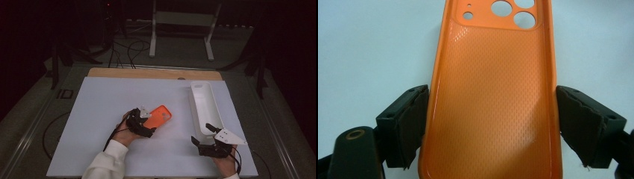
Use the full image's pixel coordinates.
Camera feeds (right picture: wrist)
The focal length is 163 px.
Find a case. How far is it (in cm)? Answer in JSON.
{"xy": [493, 97], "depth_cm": 9.5}
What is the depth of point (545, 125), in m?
0.090
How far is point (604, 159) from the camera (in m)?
0.060
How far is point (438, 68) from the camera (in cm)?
9.7
